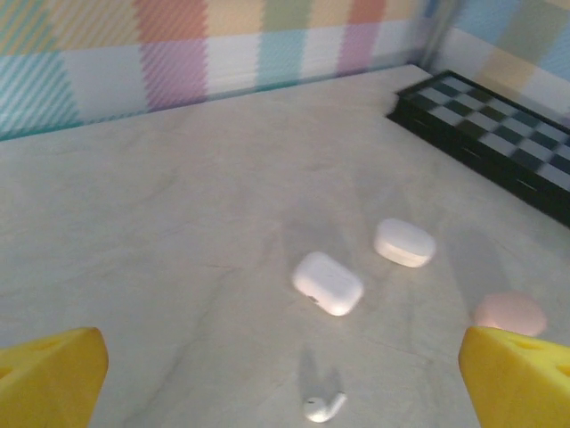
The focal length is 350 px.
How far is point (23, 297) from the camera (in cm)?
27.0
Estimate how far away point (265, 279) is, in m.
0.316
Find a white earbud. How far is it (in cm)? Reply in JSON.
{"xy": [317, 412], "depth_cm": 24.0}
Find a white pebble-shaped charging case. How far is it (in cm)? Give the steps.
Pixel: (403, 242)
Edge pixels: (377, 234), (434, 253)
Span in the image = √((434 - 377)² + (253 - 234)²) = 60 px
True span ≈ 5.7 cm
Depth = focal length × true span / span in the image = 350 × 5.7 / 60 = 33.2 cm
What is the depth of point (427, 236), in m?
0.349
